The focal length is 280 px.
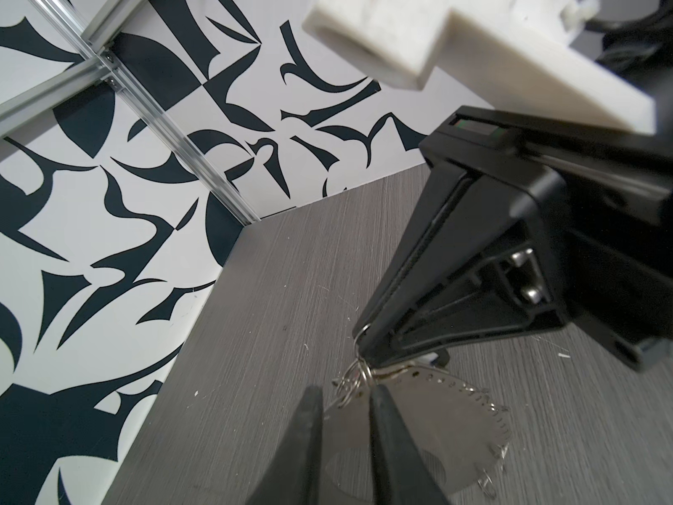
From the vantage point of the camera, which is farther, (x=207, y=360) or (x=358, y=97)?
(x=358, y=97)

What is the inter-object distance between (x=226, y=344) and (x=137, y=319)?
0.19m

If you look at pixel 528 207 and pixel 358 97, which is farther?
pixel 358 97

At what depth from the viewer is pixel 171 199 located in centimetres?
66.0

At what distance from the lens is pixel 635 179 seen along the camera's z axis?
0.07 metres

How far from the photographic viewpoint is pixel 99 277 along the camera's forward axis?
0.51 m

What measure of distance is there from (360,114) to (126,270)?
0.55 meters

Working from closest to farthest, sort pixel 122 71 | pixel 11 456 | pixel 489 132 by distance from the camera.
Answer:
1. pixel 489 132
2. pixel 11 456
3. pixel 122 71

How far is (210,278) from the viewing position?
70.6 cm

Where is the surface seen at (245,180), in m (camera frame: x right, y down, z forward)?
(-0.243, -0.182, 0.754)

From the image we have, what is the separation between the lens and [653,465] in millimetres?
194

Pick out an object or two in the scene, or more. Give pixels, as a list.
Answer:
- key ring (364,370)

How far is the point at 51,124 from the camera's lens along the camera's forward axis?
49.2 centimetres

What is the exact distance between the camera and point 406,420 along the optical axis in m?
0.14

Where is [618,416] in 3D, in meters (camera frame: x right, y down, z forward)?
(0.217, 0.118, 0.216)

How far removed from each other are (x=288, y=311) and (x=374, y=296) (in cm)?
38.1

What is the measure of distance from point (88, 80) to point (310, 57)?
42.8 cm

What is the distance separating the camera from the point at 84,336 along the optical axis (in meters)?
0.48
